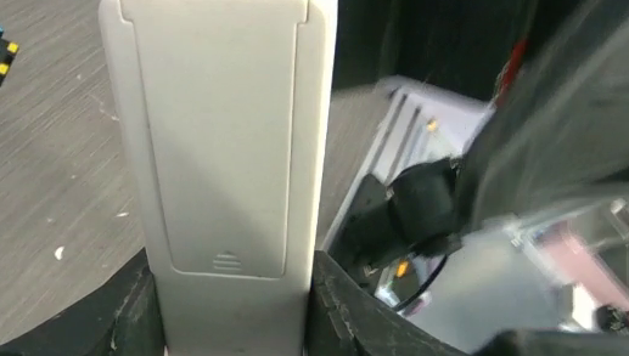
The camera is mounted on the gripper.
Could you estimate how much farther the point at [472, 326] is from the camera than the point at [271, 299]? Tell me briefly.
Around 22.8 inches, I think.
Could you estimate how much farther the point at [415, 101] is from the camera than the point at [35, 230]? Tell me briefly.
Around 18.6 inches, I think.
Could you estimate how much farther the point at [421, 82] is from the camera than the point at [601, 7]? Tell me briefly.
Around 3.4 inches, I think.
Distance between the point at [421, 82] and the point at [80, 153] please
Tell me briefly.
Somewhere around 13.1 inches.
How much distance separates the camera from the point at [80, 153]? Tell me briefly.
Approximately 16.8 inches.
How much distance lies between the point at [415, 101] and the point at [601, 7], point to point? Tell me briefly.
Looks like 29.7 inches.
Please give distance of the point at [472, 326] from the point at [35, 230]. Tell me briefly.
Roughly 21.2 inches.
